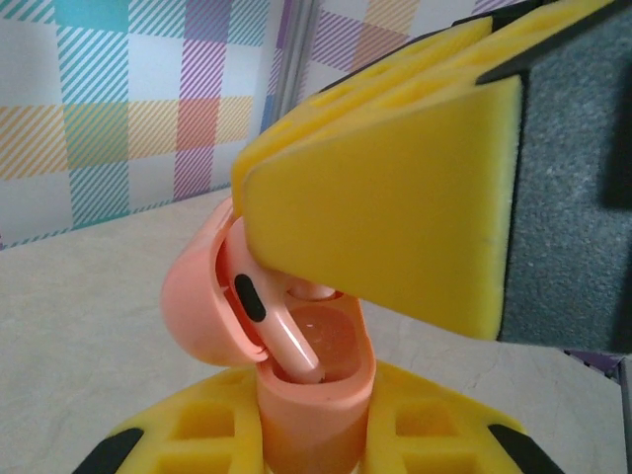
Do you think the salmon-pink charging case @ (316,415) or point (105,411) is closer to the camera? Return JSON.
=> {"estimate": "salmon-pink charging case @ (316,415)"}
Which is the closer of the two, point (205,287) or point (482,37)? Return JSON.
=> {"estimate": "point (205,287)"}
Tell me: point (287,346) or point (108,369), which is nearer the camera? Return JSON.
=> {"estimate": "point (287,346)"}
